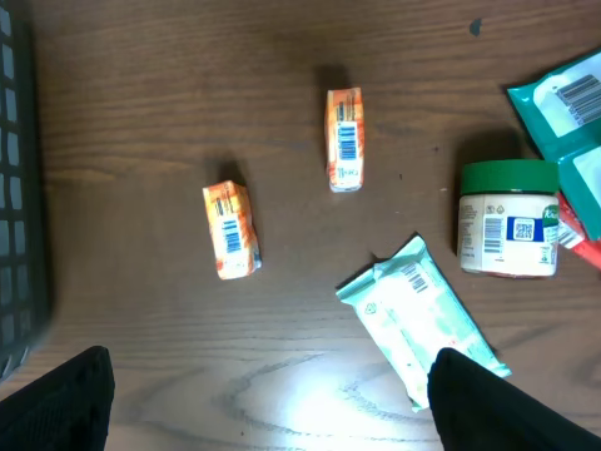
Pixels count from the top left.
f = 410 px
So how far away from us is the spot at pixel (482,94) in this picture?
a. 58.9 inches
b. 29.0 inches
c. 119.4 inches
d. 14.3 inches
d.
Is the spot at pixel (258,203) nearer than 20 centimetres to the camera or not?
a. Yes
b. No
b.
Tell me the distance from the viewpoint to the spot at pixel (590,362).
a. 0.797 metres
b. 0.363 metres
b.
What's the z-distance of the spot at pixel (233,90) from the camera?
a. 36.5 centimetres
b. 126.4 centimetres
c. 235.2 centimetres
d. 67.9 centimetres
a.
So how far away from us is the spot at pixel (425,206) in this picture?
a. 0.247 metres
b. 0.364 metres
b.
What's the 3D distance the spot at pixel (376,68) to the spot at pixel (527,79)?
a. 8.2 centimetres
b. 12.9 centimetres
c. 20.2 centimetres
b.
